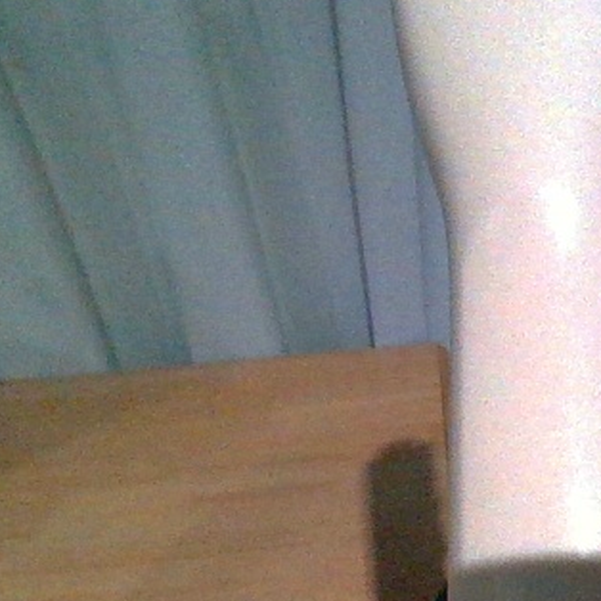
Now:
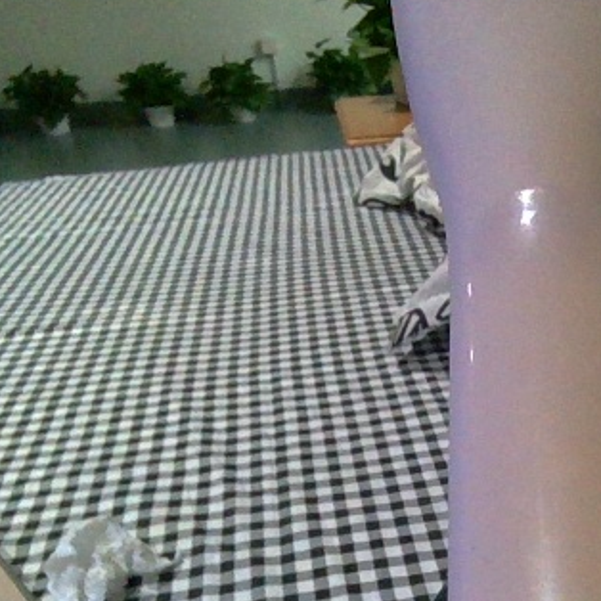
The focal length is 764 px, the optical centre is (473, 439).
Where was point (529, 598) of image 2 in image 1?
moved
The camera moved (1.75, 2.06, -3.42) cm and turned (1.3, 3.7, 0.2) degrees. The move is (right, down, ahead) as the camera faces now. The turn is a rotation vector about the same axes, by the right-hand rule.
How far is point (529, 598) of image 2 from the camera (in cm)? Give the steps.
Match in image 1: it moved, so can't triangulate
Estimated depth ≈ 7.4 cm
